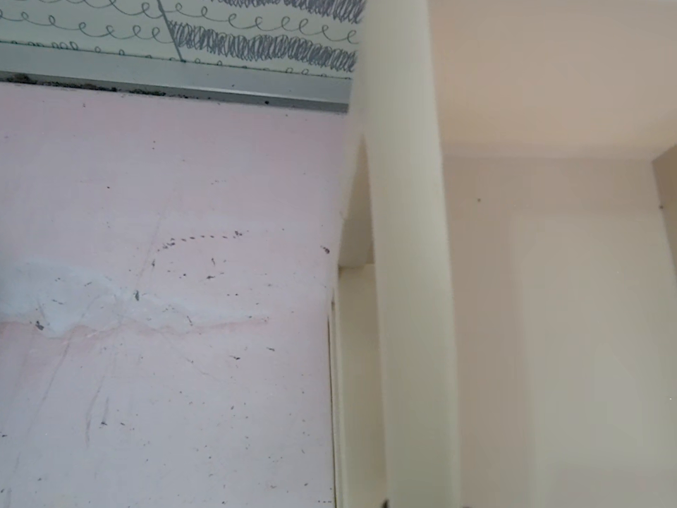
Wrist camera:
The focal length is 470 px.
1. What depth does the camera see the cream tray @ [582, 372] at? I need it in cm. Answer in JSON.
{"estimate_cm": 10.9}
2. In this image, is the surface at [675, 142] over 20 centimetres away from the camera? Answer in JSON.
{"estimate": false}
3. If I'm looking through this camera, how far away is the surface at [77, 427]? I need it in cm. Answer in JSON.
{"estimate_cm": 32.3}
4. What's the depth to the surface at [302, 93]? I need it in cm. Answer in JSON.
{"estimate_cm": 40.4}
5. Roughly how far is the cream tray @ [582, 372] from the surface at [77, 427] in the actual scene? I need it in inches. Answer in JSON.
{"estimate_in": 12.3}
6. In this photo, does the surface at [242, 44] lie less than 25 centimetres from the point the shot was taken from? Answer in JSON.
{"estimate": false}
